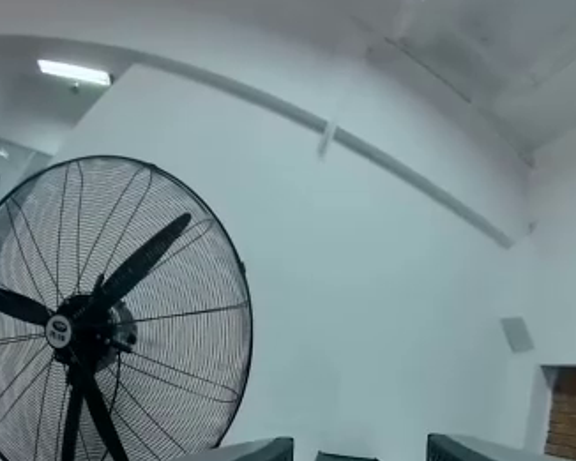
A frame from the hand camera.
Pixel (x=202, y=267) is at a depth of 63 cm.
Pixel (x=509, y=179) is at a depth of 153 cm.
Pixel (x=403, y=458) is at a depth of 74 cm.
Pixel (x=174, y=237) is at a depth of 61 cm.
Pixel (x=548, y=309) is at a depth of 97 cm.
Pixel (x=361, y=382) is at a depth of 87 cm.
